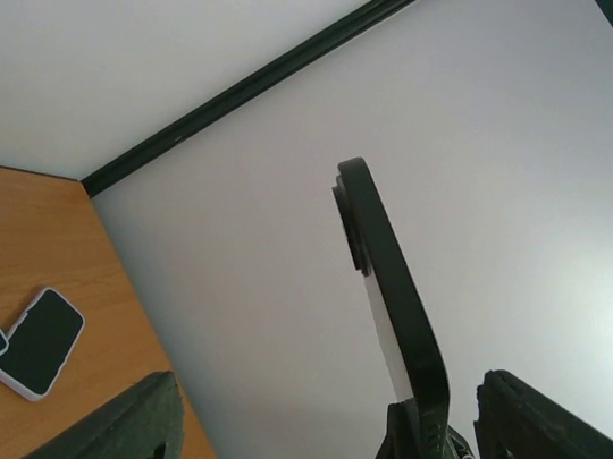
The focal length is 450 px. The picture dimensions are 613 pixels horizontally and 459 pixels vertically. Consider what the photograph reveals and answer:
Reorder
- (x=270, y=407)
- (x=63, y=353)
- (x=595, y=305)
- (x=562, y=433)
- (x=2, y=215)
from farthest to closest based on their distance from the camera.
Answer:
(x=270, y=407) > (x=595, y=305) > (x=2, y=215) > (x=63, y=353) > (x=562, y=433)

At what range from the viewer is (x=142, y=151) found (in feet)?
2.763

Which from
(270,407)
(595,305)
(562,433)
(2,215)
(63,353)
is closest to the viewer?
(562,433)

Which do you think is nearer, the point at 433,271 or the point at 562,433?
the point at 562,433

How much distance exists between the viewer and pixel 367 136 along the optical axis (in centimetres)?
78.7

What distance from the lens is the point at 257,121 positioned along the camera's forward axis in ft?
2.715

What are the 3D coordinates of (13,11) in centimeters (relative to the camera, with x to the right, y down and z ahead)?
(-29.0, -21.6, 44.8)

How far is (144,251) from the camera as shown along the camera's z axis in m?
0.862

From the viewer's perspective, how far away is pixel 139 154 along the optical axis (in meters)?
0.843

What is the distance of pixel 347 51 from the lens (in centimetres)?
79.8

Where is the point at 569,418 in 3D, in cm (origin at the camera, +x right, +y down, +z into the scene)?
(4.1, 3.0, 6.7)

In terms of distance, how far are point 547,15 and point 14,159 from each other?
0.888m

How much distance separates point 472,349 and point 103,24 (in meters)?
0.716

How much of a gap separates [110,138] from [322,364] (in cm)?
54.0

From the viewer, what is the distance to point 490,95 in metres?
0.747

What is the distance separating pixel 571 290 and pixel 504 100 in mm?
338

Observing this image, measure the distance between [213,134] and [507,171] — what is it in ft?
1.741

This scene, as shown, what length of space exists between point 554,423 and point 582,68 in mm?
836

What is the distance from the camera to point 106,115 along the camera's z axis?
693 mm

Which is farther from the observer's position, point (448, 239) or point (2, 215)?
point (448, 239)

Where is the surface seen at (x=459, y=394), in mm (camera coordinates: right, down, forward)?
(262, 284, 745)

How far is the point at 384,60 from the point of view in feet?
2.575

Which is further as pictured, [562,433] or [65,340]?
[65,340]
